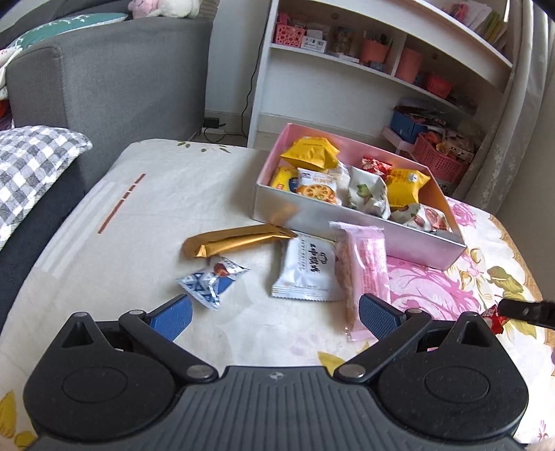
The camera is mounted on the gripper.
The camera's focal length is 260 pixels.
[INFO] pink wafer pack pixel: [364, 274]
[INFO] blue-white candy in view: True
[INFO] grey sofa pixel: [111, 83]
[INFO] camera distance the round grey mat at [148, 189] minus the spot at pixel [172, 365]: Not in view
